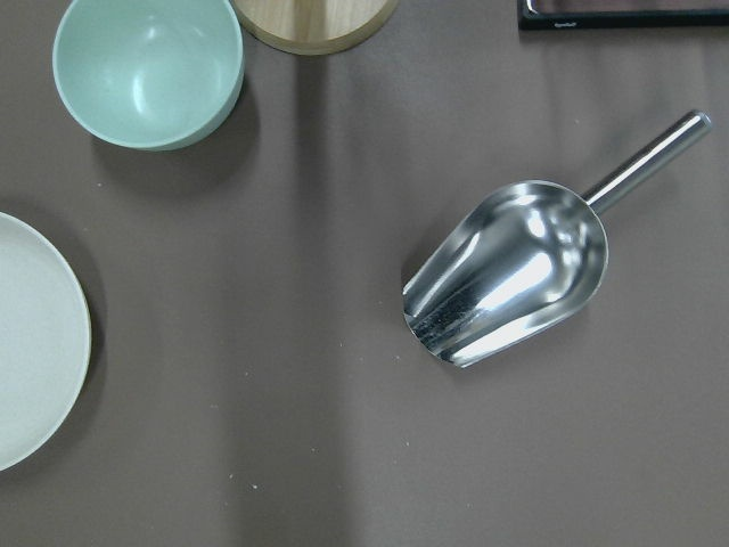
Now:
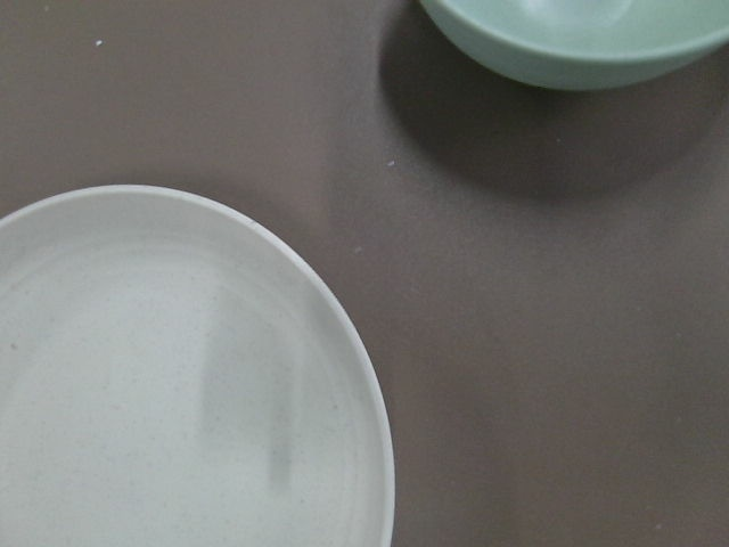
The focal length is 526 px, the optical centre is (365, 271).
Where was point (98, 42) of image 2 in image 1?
out of view
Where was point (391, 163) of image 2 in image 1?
[99, 184]
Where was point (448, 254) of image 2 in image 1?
[129, 226]
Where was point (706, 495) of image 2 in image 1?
[240, 322]
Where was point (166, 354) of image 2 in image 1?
out of view
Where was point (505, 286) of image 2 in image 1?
[155, 239]
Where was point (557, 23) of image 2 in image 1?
[172, 112]
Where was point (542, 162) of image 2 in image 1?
[171, 179]
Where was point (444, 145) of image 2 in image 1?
[126, 173]
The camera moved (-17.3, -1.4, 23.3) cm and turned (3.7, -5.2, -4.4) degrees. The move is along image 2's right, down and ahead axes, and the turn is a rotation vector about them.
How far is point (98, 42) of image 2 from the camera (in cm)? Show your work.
In image 1: out of view, so can't triangulate
Depth ≈ 22.5 cm
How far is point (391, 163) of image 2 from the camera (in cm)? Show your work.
In image 1: (99, 184)
Lens distortion: small
With the camera's turn undone = (99, 184) rotated by (-3.7, 5.2, 4.4) degrees = (164, 204)
Shift in x = 164 − 391 = -227 px
Pixels from centre = 164 − 365 = -201 px
Depth = (focal length × move right − pixels from centre × move ahead) ÷ shift = (526 × (-17.3) − (-201) × 23.3) ÷ (-227) = (-9099.8 − (-4683.3)) ÷ (-227) = -4416.5 ÷ (-227) = 19.5 cm
